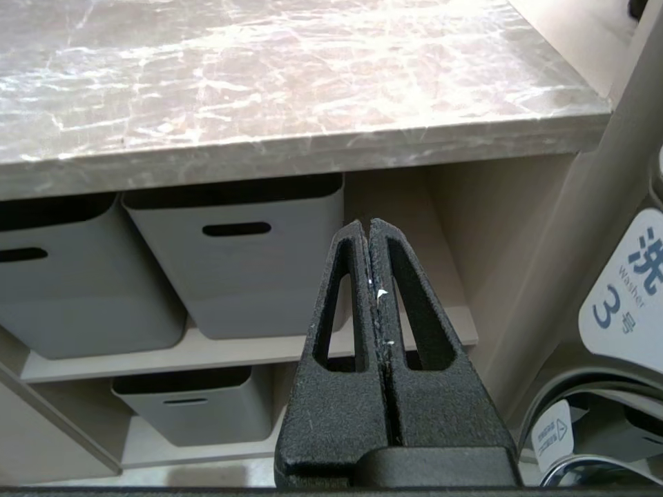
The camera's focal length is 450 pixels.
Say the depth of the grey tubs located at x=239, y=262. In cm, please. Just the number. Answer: 55.6
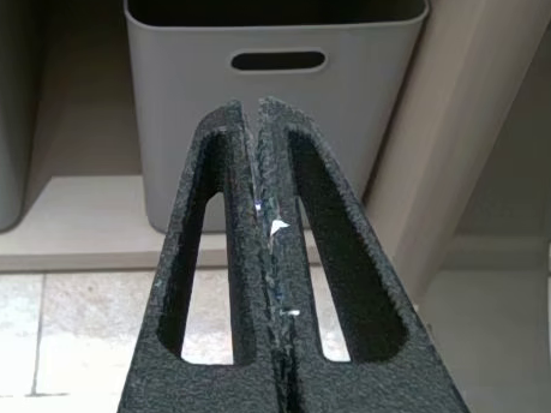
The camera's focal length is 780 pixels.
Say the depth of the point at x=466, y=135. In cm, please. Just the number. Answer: 67.0
